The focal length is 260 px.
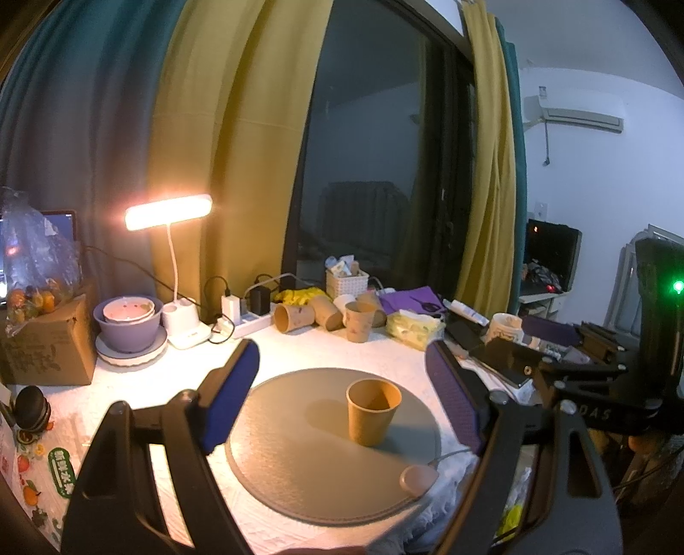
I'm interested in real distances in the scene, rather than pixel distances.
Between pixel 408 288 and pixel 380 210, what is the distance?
0.500m

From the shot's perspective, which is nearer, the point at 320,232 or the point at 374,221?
the point at 320,232

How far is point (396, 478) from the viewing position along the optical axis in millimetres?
247

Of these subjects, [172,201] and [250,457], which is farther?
[172,201]

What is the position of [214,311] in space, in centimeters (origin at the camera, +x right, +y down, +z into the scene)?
(-31.2, 8.7, 59.1)

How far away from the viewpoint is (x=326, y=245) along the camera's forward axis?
89.8 cm

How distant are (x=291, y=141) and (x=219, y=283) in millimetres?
382

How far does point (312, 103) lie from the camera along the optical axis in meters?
0.675

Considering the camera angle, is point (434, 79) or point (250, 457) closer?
point (250, 457)

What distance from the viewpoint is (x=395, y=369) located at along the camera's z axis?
1.635ft

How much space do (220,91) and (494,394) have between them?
2.092 ft

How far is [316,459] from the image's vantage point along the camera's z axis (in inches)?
10.84

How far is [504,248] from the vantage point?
3.636ft

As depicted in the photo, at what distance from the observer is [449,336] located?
0.611 m

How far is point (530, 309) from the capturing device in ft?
4.005

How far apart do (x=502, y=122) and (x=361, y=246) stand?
1033 mm

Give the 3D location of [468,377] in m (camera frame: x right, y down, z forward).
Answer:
(0.051, 0.041, 0.091)

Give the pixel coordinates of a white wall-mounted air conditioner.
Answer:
(577, 113)
